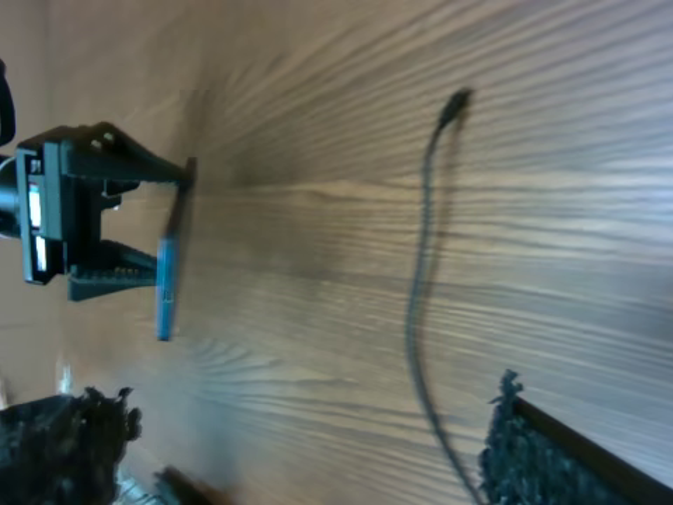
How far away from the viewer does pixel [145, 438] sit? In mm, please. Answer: About 650 mm.
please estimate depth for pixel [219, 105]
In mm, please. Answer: About 472 mm.
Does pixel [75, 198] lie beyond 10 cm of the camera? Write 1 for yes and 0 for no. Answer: 1
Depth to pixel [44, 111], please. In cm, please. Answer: About 84.2 cm.
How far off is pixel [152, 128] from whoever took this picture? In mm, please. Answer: About 574 mm.
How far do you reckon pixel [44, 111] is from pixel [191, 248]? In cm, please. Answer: About 57.0 cm.
